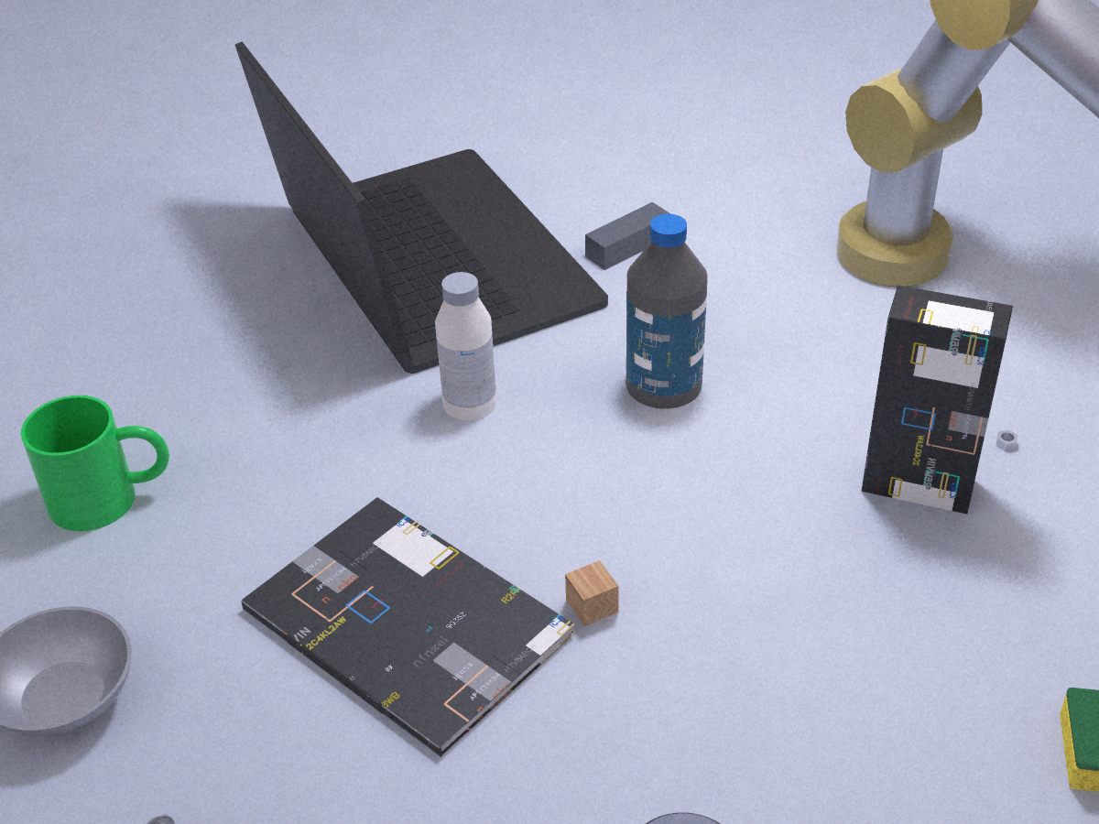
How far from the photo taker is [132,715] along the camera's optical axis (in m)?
1.088

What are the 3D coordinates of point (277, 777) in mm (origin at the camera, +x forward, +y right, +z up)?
(1044, -189, -254)

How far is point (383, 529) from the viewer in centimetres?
120.6

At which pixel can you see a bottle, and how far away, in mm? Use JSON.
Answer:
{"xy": [465, 350], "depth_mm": 1265}

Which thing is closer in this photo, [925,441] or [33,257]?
[925,441]

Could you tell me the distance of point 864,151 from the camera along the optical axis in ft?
4.543

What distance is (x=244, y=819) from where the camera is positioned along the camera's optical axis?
1.020 meters

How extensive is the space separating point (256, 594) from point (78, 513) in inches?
6.95

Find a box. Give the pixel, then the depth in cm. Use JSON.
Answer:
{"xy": [934, 396], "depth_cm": 114.9}

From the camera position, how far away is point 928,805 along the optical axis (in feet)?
3.323

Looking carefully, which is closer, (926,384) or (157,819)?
(157,819)

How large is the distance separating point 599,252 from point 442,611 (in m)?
0.470

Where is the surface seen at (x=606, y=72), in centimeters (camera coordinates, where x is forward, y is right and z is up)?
(177.2, 6.8, 40.0)

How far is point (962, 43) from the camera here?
1234 millimetres

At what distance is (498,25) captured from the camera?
1.870 meters

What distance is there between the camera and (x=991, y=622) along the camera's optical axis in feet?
3.709

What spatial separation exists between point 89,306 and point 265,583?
439 mm

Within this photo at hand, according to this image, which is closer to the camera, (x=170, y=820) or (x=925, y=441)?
(x=170, y=820)

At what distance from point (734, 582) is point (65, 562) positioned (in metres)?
0.533
